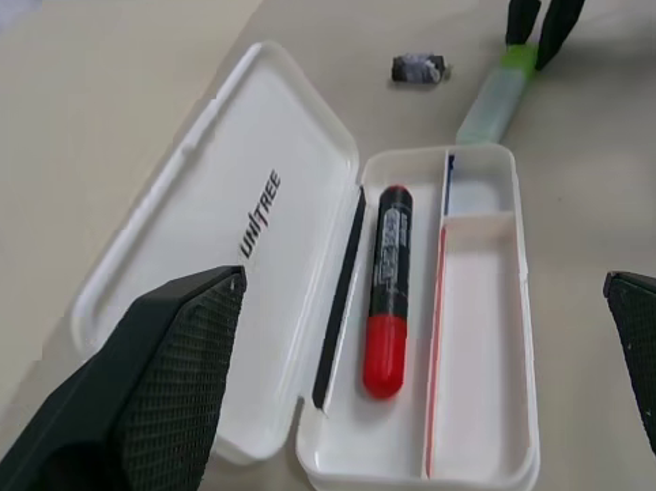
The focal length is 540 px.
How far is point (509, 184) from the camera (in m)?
0.277
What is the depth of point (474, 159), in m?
0.298
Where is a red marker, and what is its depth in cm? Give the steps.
Pixel: (388, 298)
Endpoints: (372, 290), (408, 293)
Span in the image = sqrt((408 - 372)^2 + (293 - 290)^2) = 36 px
Physical span ≈ 1.6 cm
Distance = focal length * physical span / span in the image = 540 * 1.6 / 36 = 24.0 cm
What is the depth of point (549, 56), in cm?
35.8
